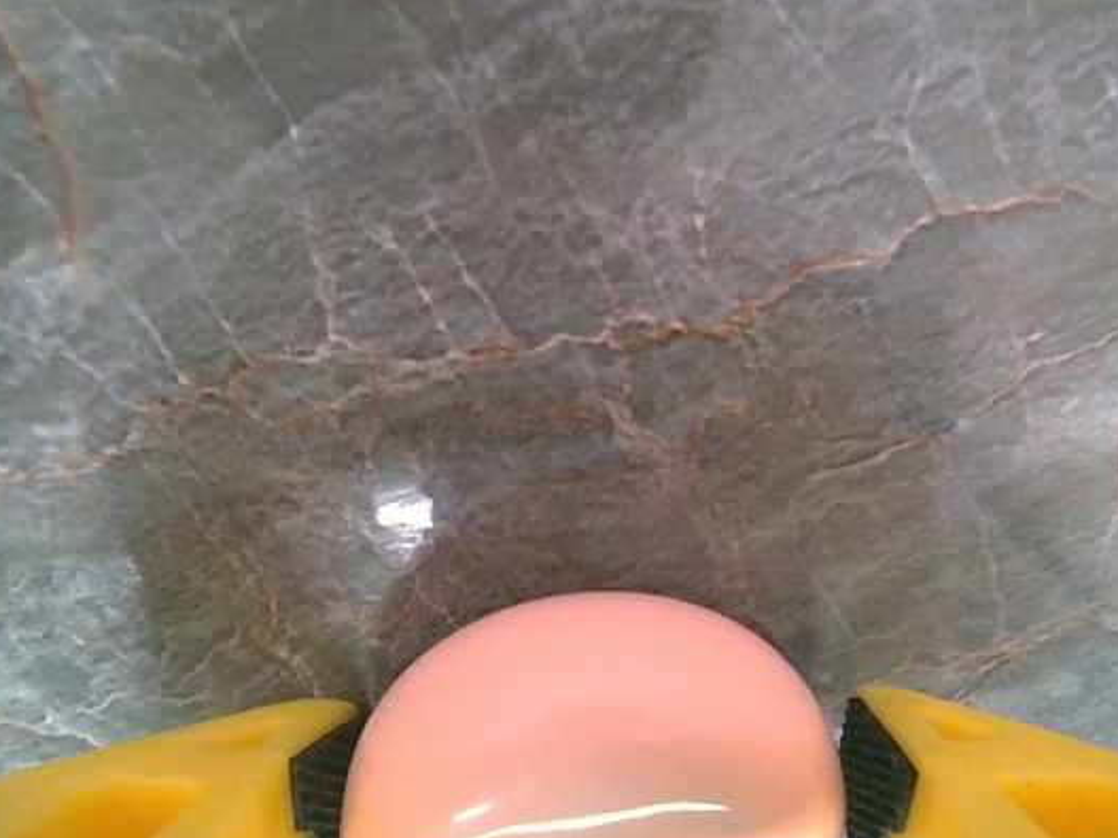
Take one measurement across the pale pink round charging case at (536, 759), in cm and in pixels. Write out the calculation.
Actual size ~ 4.6 cm
Endpoints: (355, 759), (836, 759)
Apparent size = 836 - 355 = 481 px
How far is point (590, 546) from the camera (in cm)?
8.2
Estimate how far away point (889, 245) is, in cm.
7.0
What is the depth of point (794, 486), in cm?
8.1
